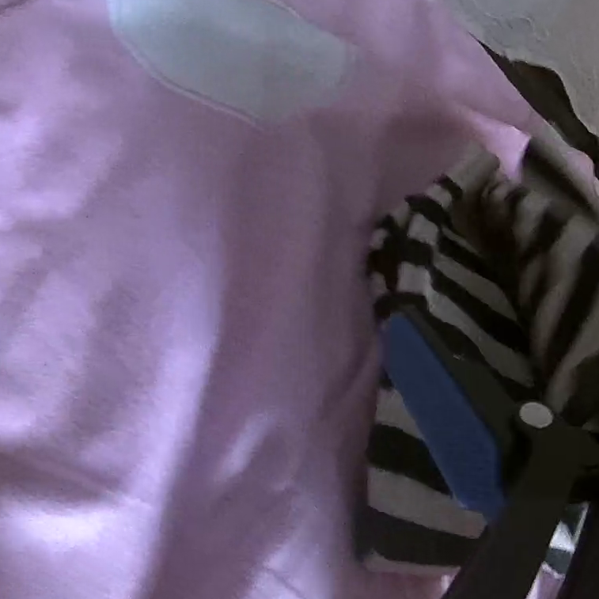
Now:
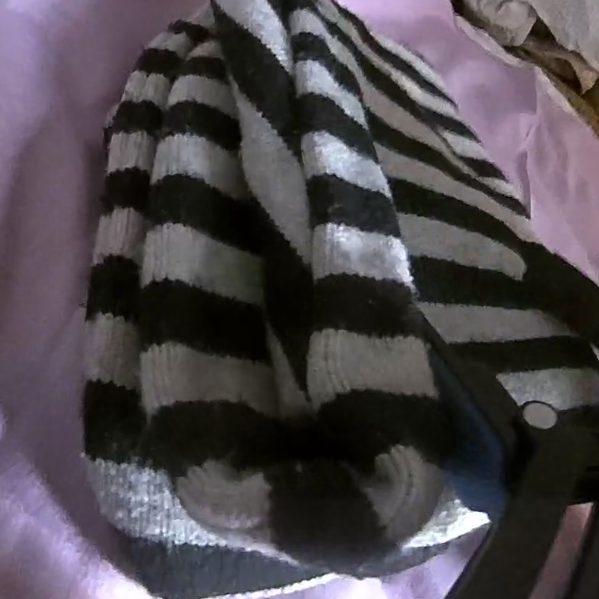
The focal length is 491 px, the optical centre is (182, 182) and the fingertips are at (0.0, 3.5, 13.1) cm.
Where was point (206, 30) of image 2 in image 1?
[461, 191]
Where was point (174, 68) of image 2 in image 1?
[443, 222]
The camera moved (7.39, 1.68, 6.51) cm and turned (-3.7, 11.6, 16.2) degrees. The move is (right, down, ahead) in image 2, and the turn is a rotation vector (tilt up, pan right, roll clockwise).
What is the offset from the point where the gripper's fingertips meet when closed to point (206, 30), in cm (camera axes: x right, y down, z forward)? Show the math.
In image 1: (461, 191)
Lens distortion: too large to triangulate
Depth by eye ≈ 17.7 cm
Right of the camera ≈ 0.9 cm
Down from the camera ≈ -5.7 cm
From the fingertips = (right, down, depth) - fingertips = (0.9, -5.7, 17.7) - (0.0, 3.5, 13.1) = (0.9, -9.2, 4.6) cm
Between the fingers? no
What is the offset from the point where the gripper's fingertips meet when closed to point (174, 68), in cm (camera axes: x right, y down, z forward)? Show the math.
In image 1: (443, 222)
Lens distortion: too large to triangulate
Depth by eye ≈ 16.2 cm
Right of the camera = (x - centre x) · depth / focal length = (174 - 182) · 16.2 / 491 = -0.3 cm
Down from the camera = (y - centre y) · depth / focal length = (68 - 182) · 16.2 / 491 = -3.8 cm
From the fingertips = (right, down, depth) - fingertips = (-0.3, -3.8, 16.2) - (0.0, 3.5, 13.1) = (-0.3, -7.3, 3.1) cm
Between the fingers? no
